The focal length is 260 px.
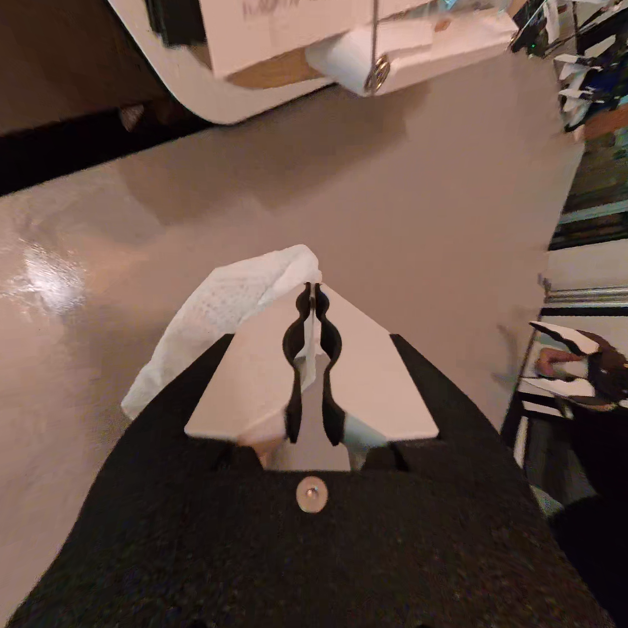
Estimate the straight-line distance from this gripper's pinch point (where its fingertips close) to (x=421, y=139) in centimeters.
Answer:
28.0

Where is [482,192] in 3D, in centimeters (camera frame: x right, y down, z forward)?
(27.4, -19.7, 42.8)

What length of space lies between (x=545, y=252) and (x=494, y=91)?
1.443 feet

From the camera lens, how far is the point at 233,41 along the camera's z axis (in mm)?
62

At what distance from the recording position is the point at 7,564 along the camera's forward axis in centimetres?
10.8

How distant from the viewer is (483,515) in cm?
4.9

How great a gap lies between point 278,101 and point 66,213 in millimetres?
153

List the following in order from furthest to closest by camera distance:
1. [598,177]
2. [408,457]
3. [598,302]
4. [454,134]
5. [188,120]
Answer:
[598,177]
[598,302]
[454,134]
[188,120]
[408,457]

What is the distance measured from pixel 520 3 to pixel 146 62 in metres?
0.29

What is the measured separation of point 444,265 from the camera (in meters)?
0.35

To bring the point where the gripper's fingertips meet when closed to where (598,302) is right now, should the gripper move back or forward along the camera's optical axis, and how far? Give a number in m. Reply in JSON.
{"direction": "forward", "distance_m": 2.869}

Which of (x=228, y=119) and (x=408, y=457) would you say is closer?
(x=408, y=457)

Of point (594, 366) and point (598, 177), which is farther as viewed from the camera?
point (598, 177)

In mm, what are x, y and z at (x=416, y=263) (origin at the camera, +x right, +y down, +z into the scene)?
(119, -59, 305)

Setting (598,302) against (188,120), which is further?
(598,302)

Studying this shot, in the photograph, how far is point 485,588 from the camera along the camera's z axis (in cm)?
4.0

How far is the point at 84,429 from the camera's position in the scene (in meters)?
0.12

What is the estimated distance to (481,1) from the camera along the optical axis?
0.481 ft

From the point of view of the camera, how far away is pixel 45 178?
117 millimetres

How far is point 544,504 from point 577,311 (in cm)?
145.7

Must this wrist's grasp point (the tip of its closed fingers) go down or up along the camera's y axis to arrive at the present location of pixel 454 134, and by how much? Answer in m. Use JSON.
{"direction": "up", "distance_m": 0.233}

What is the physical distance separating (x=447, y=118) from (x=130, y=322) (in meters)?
0.44

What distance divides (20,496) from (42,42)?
19.6 centimetres

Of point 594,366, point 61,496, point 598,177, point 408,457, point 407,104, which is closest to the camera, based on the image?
point 408,457

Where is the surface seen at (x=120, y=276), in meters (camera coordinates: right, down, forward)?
(-0.098, -0.019, 0.133)

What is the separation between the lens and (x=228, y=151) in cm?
16.8

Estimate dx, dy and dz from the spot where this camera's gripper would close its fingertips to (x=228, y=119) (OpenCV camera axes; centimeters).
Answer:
(-5.3, -10.7, 1.2)
